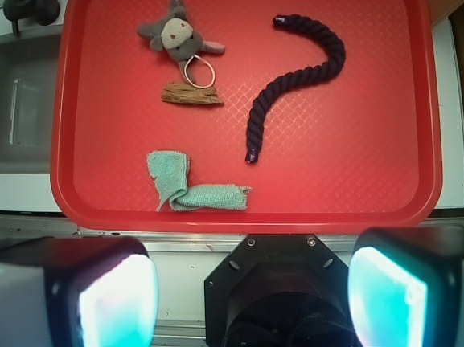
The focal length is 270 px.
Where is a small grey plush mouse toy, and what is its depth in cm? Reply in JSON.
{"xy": [179, 37], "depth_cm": 26.5}
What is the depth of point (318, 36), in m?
0.289
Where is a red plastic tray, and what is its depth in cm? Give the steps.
Position in the image: (363, 170)
Endpoints: (56, 98), (435, 97)
Span in the image = √((435 − 56)² + (98 − 97)²) = 379 px
Real span ≈ 42.3 cm
Depth = focal length × real span ÷ span in the image = 270 × 42.3 ÷ 379 = 30.1 cm
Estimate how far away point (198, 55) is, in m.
0.298
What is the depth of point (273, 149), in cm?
28.9
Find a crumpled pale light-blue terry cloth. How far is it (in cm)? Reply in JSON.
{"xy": [173, 175], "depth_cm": 26.5}
